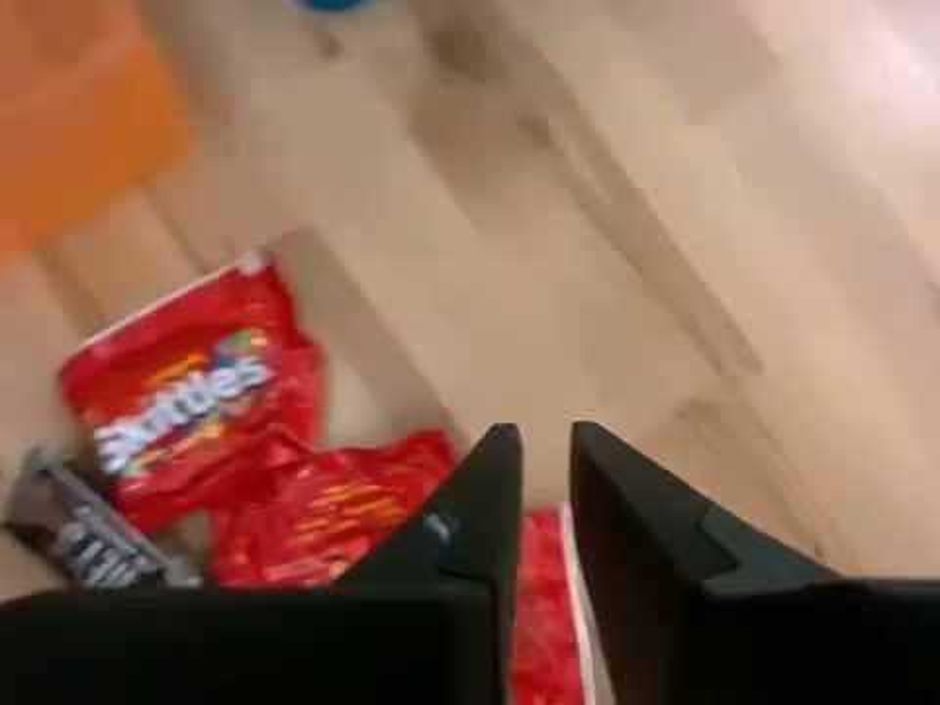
sideways and up-down gripper shift to the orange bin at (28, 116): 17.6 cm left, 5.4 cm up
the red candy at (194, 382) lateral offset from jaws: 10.6 cm left
forward reach from fingertips to the orange bin: 13.9 cm
fingertips to the red candy at (194, 382) along approach axis: 8.6 cm
